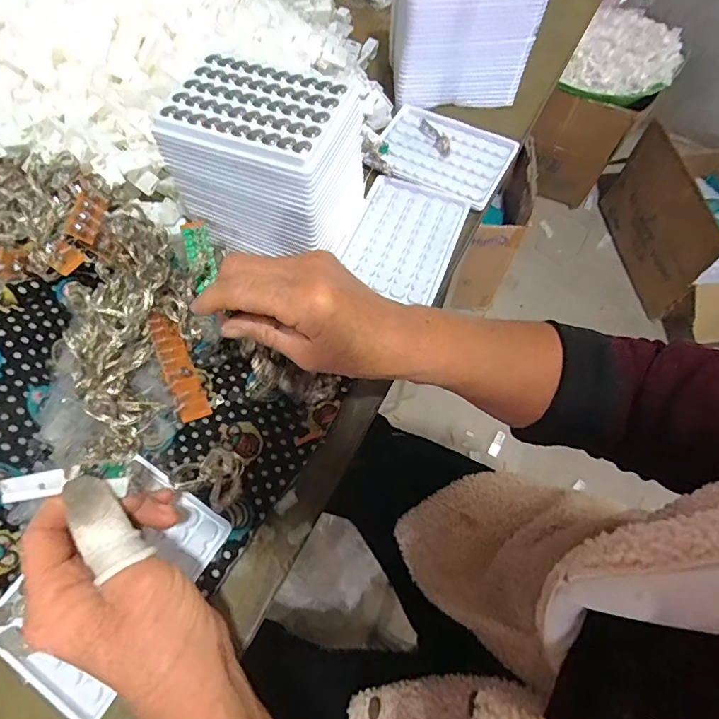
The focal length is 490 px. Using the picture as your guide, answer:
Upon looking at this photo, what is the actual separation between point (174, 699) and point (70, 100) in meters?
0.466

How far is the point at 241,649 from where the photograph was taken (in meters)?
0.311

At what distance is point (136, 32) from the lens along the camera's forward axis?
42.9 centimetres

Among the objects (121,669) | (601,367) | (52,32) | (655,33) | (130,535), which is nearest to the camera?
(121,669)

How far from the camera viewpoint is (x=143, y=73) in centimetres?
42.4

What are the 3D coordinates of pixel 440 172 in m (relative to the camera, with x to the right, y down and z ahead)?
(0.079, -0.184, 0.468)

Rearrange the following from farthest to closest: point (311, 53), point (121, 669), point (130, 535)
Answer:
point (311, 53) → point (130, 535) → point (121, 669)

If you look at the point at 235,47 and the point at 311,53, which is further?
the point at 311,53

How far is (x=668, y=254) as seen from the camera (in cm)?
112.3

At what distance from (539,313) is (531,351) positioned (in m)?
0.927

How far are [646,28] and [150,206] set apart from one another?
1.278 meters

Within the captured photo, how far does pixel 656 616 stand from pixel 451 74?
48.4cm

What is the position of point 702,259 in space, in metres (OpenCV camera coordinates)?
(0.769, -0.227, 1.091)

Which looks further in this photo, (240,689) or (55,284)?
(55,284)

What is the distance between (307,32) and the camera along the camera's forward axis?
48.4cm

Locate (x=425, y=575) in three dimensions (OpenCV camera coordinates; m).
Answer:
(0.058, 0.192, 0.446)

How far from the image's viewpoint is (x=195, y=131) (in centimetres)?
33.1

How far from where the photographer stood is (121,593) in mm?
225

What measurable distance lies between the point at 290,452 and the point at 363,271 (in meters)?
0.167

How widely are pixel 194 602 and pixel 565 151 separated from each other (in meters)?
1.328

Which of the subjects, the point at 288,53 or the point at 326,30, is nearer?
the point at 288,53

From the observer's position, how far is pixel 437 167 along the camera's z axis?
0.472 metres

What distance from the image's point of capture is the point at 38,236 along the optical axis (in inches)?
14.23
